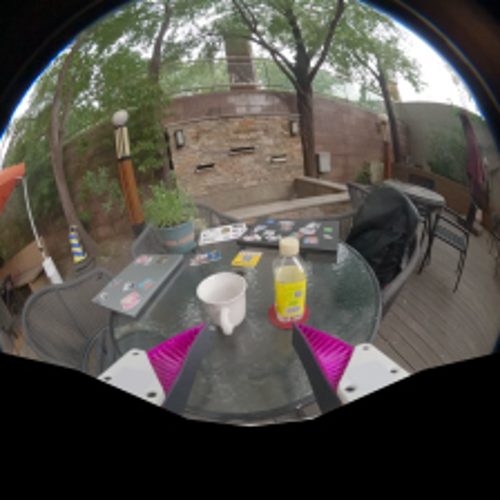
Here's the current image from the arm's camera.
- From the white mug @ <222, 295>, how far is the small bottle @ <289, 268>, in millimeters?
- Approx. 172mm.
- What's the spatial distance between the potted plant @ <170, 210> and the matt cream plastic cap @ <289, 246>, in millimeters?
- Approx. 554mm.
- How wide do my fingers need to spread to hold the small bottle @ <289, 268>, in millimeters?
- Approx. 53mm.
